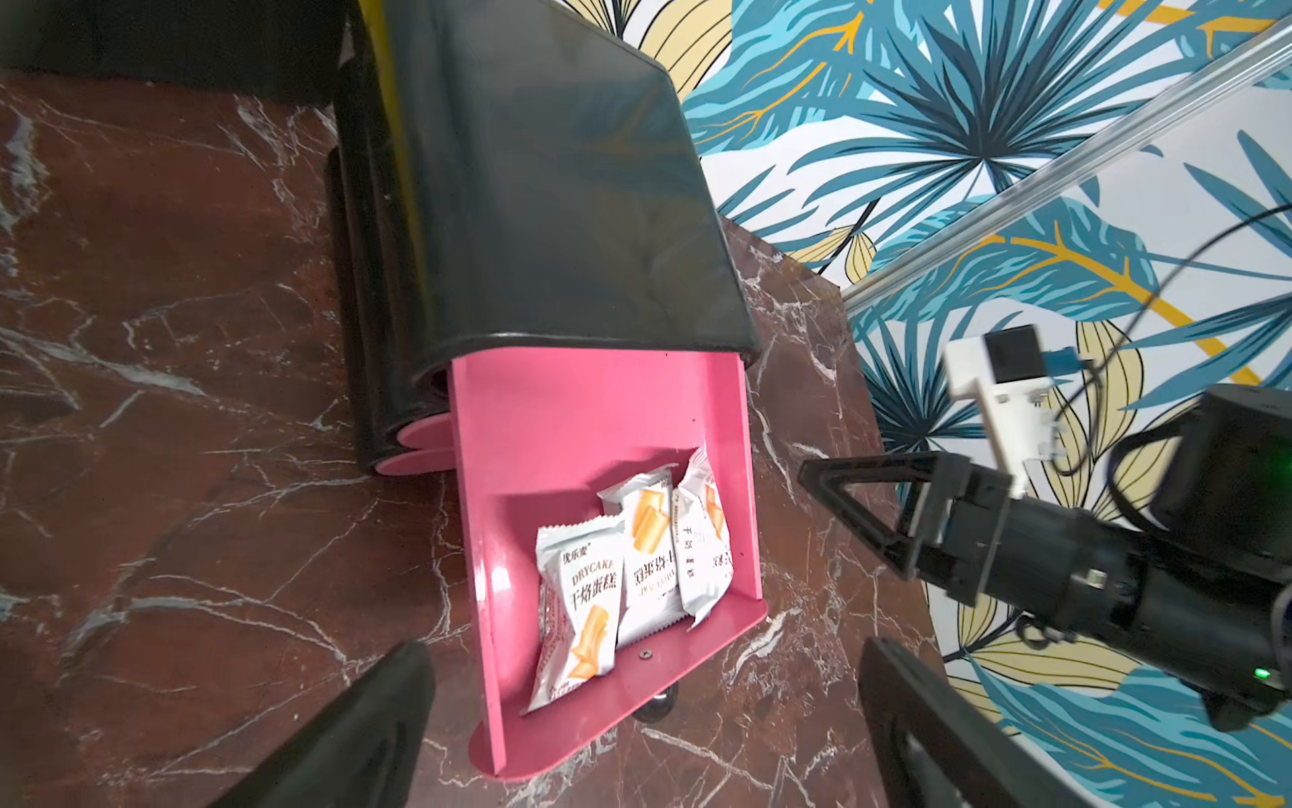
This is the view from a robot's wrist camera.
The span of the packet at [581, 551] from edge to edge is 3.7 centimeters.
